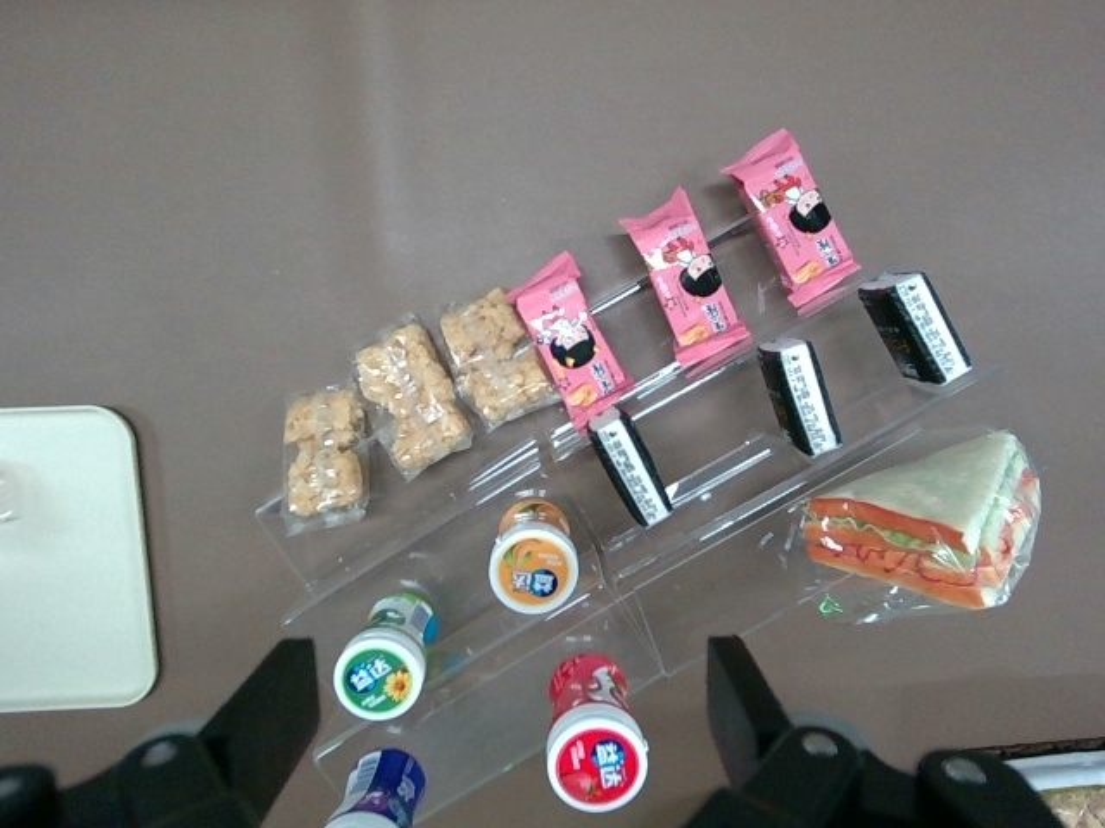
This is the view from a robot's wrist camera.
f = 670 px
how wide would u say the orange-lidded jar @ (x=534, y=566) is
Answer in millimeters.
~53 mm.
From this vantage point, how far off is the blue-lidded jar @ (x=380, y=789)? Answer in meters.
~0.397 m.
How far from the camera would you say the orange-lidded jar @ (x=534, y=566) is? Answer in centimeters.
~41.1 cm.
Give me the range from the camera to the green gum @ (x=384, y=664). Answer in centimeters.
~41.4 cm.
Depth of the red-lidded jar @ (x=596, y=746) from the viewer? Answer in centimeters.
~35.7 cm.
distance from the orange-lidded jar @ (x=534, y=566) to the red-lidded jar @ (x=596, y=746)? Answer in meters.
~0.107 m.
